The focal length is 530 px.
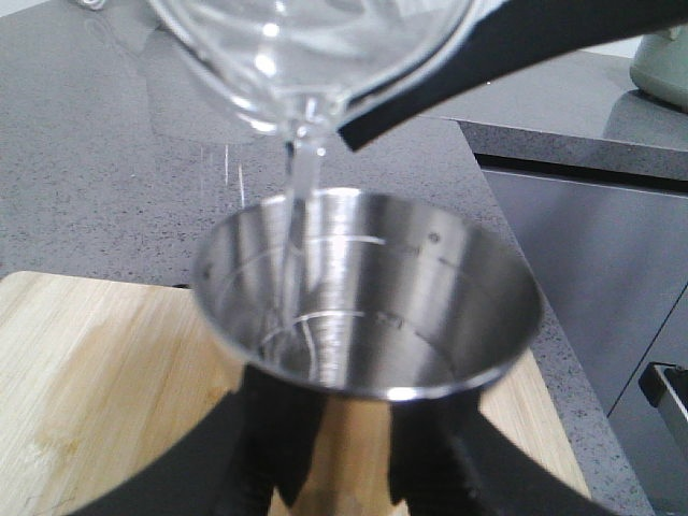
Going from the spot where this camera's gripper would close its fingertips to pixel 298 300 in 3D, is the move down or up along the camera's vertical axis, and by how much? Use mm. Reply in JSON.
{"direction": "up", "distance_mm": 21}

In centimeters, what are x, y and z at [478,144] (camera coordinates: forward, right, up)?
(69.4, 17.5, 12.0)

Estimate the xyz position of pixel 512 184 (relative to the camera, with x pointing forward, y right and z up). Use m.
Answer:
(0.739, 0.233, 0.072)

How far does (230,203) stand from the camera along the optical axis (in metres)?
0.406

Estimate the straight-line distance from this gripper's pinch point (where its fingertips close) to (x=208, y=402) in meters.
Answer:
0.128

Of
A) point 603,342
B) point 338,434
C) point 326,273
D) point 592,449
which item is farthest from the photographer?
point 603,342

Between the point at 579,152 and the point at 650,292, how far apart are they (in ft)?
0.977

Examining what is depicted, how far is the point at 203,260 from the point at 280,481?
0.117 ft

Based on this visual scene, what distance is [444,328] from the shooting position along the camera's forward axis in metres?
0.090

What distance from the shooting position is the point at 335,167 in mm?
495

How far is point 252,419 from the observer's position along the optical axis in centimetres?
7.9

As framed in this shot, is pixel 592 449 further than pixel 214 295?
Yes

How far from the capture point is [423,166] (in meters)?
0.528

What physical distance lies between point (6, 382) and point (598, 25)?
242mm

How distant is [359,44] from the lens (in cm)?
8.0

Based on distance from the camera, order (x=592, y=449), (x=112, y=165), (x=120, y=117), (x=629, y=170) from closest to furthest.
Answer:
1. (x=592, y=449)
2. (x=112, y=165)
3. (x=120, y=117)
4. (x=629, y=170)

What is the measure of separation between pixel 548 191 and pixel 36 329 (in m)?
0.666

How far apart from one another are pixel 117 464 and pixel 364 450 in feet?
0.546

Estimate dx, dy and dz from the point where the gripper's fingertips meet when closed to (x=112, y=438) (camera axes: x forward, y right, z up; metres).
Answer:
(0.088, -0.088, -0.044)

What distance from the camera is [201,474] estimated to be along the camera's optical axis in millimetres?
68

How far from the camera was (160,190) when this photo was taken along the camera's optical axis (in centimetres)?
40.7

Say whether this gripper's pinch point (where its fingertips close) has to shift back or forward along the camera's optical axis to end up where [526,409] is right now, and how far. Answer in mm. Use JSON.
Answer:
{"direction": "forward", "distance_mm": 133}

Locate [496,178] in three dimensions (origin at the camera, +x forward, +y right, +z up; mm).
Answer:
(733, 209, 79)

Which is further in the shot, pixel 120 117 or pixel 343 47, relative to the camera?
pixel 120 117

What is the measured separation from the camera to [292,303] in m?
0.095

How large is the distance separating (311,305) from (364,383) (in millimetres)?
17

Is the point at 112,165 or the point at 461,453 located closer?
the point at 461,453
